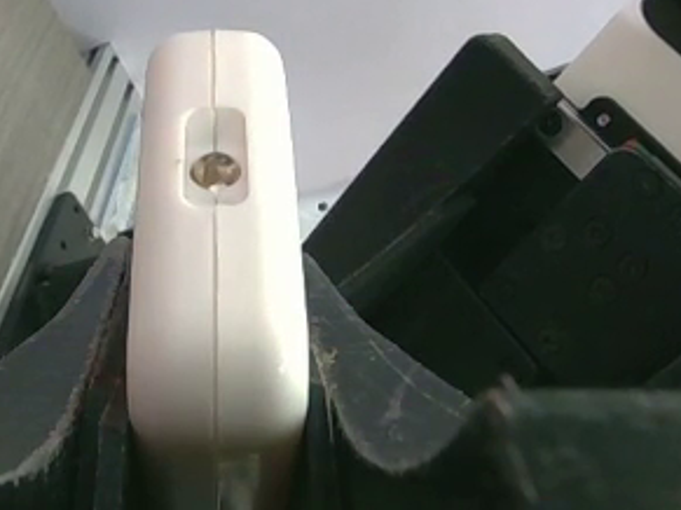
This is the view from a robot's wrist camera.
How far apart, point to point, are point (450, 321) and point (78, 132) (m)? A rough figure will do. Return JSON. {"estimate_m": 0.54}
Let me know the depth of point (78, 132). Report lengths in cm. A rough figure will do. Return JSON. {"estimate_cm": 68}
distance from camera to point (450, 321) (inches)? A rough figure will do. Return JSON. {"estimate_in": 8}
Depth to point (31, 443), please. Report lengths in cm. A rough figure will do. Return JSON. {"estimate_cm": 7}
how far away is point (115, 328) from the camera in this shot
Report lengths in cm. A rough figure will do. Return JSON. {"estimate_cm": 11}
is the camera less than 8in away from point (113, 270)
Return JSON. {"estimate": true}
